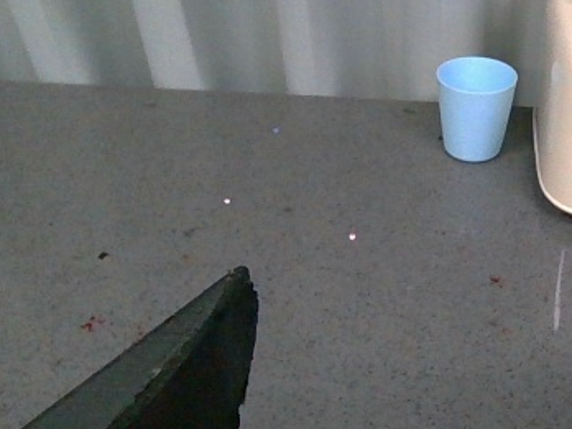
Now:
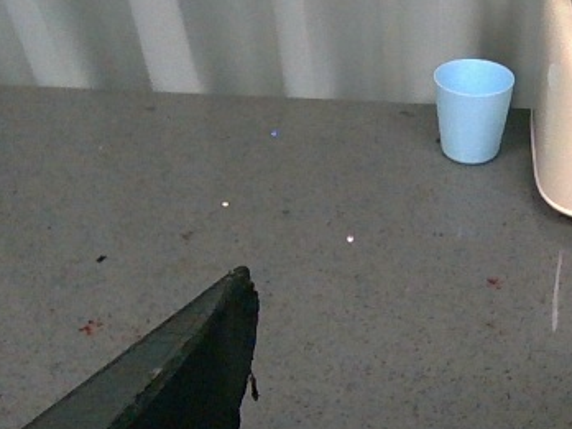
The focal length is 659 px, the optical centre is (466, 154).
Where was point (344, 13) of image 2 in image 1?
[346, 11]
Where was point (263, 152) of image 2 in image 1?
[265, 149]
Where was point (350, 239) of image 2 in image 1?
[353, 236]
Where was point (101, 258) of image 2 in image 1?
[102, 255]
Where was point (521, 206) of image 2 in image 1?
[524, 204]
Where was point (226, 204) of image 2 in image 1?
[227, 201]
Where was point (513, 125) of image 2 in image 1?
[516, 123]
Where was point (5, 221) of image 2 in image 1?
[7, 217]
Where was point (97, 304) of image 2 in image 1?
[99, 301]
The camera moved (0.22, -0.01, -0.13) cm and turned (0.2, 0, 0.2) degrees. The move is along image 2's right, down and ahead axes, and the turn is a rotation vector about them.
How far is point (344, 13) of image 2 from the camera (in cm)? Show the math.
In image 1: (346, 11)
Lens distortion: small
Without the rotation = (346, 11) rotated by (-0.2, 0, -0.2) degrees = (346, 14)
Shift in x = 346 − 344 = 2 px, too small to triangulate
Depth ≈ 71.8 cm
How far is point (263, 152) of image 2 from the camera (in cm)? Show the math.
In image 1: (265, 149)
Lens distortion: small
Without the rotation = (265, 149) rotated by (-0.2, 0, -0.2) degrees = (265, 152)
Shift in x = 265 − 263 = 2 px, too small to triangulate
Depth ≈ 65.4 cm
